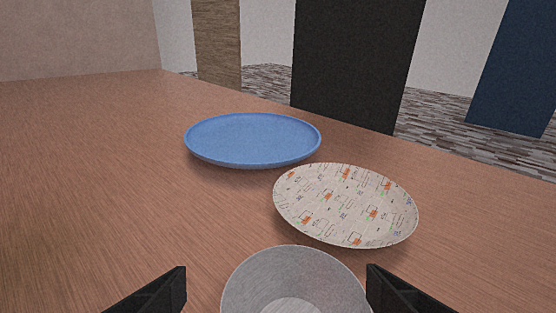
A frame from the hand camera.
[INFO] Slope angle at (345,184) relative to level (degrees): 2
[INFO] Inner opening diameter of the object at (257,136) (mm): 230
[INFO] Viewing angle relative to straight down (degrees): 63
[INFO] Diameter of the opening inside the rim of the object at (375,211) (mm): 161
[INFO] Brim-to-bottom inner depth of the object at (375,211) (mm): 15
